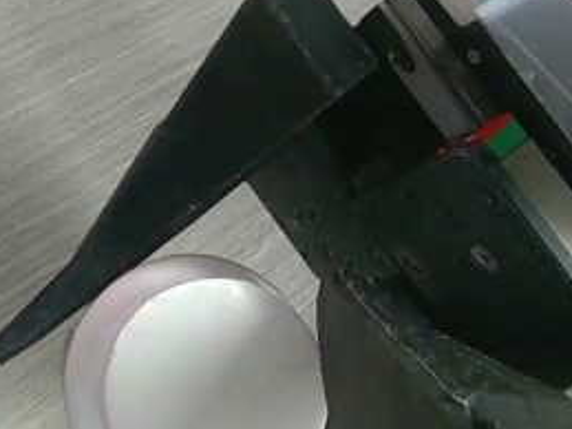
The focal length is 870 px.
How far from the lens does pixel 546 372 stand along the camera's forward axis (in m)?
0.154

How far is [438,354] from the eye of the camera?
0.107 meters

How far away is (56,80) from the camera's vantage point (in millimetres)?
394

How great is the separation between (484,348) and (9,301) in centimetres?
23.9

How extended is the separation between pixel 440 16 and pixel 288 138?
0.033 metres

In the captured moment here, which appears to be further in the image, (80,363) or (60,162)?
(60,162)

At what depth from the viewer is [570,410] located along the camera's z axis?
9.3 centimetres

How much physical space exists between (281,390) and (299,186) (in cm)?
6.4

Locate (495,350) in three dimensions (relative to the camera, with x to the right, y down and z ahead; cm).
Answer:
(3.8, 2.5, 17.0)

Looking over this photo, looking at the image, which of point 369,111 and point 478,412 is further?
point 369,111

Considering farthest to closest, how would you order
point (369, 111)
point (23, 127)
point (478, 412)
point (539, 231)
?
point (23, 127) > point (369, 111) > point (539, 231) > point (478, 412)

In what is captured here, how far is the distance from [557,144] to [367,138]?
4.5 centimetres

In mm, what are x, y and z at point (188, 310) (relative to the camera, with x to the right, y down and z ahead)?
(-16, 16, 145)

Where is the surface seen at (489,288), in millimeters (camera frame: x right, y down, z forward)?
(35, 13, 160)

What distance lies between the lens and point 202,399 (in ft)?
0.477

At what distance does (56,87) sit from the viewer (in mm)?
393

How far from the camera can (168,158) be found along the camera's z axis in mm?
167

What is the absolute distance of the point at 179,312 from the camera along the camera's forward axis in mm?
145

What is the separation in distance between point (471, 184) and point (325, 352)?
0.036 m

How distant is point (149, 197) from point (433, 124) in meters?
0.056

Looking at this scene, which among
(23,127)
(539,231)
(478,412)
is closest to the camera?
(478,412)

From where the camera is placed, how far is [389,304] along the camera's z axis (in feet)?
0.420

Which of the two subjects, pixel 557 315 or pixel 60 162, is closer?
pixel 557 315
